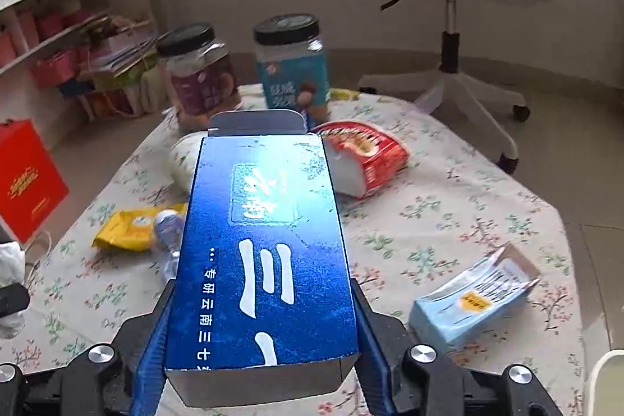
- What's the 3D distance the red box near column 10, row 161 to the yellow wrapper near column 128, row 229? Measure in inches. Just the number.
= 27.7
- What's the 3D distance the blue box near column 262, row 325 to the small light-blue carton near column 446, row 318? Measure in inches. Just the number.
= 7.8
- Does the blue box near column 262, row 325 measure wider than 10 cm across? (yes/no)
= No.
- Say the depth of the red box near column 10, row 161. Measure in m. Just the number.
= 0.790
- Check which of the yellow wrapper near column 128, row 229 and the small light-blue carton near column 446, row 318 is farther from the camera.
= yellow wrapper
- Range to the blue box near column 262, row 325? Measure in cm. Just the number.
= 9.4
